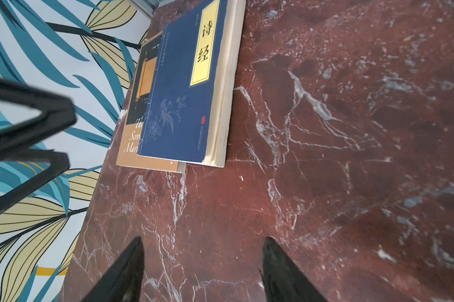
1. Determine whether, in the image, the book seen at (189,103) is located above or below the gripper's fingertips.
The book seen at (189,103) appears above the gripper's fingertips in the image.
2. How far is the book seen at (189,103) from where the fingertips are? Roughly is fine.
Something like 14 centimeters.
